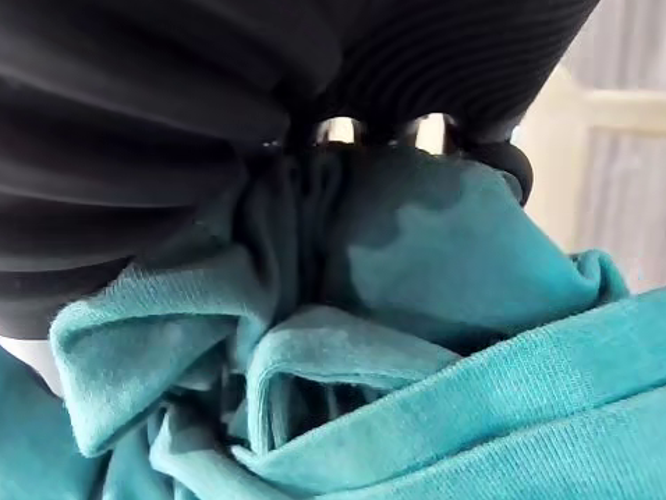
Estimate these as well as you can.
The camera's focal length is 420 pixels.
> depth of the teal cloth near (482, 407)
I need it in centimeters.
6.0
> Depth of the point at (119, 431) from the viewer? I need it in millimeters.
71
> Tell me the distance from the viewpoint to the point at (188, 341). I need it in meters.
0.067
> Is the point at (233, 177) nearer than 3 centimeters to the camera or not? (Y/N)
N.
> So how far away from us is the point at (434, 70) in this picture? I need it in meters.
0.073
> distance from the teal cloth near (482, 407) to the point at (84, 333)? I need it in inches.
2.4
